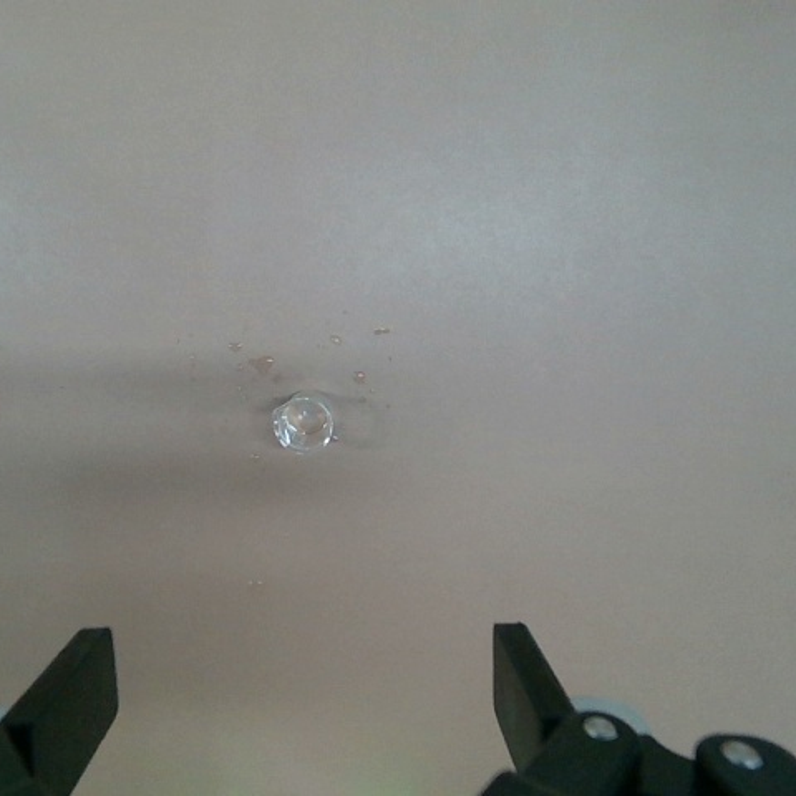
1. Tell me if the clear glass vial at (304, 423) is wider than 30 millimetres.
yep
